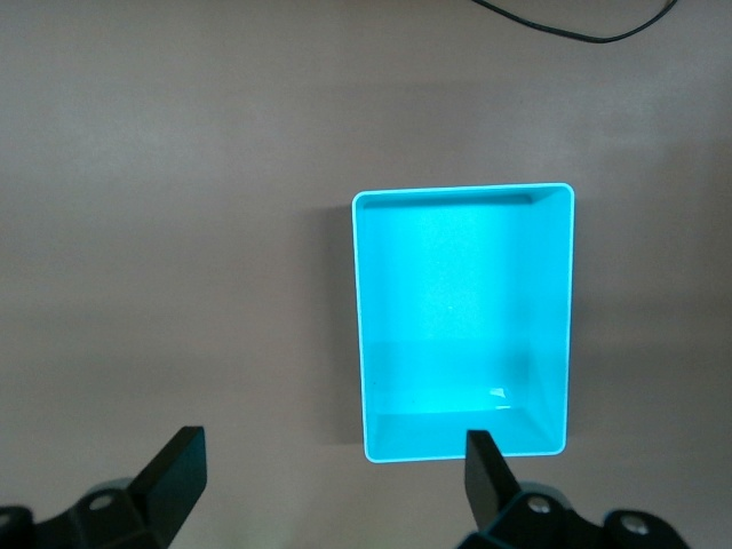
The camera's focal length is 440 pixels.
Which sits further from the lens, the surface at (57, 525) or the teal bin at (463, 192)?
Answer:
The teal bin at (463, 192).
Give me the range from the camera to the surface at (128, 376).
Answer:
61.8cm.
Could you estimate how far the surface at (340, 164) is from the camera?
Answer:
56.6cm.
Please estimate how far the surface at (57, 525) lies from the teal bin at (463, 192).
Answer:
45.6cm.
